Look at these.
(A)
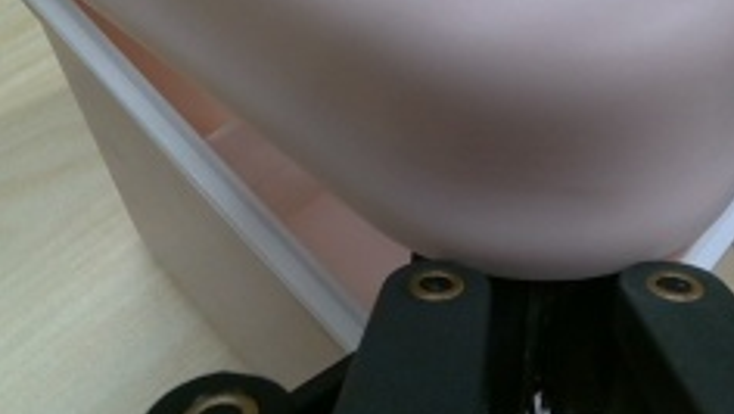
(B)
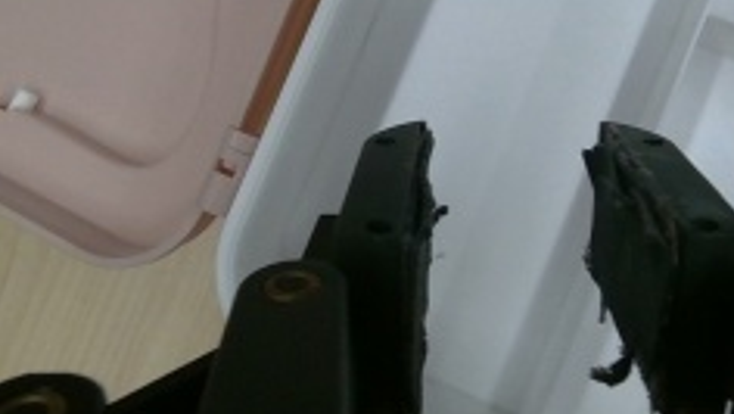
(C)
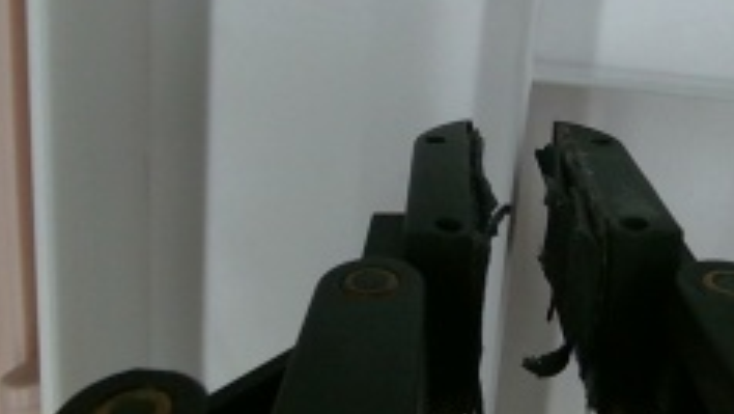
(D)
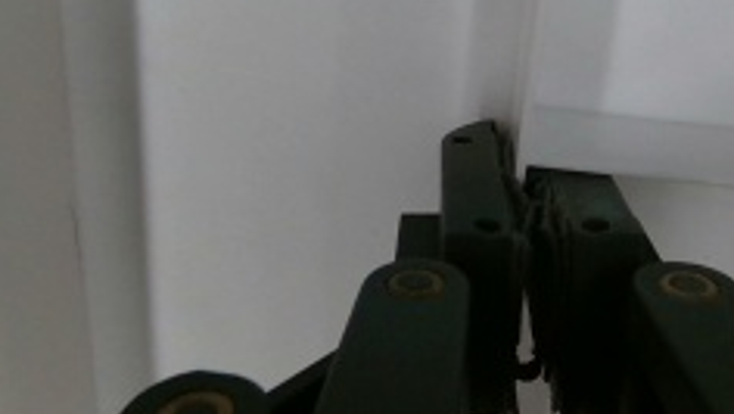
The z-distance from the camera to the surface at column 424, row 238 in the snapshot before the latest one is 7.8 cm.
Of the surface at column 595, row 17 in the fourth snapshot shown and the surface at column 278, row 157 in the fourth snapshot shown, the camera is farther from the surface at column 278, row 157 in the fourth snapshot shown.
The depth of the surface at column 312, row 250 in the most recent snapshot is 18.0 cm.
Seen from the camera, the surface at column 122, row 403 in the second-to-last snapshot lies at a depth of 6.1 cm.
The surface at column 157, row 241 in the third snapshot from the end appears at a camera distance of 30.1 cm.
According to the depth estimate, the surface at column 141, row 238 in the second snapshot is 30.3 cm from the camera.
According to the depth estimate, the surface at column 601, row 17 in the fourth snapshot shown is 14.4 cm from the camera.
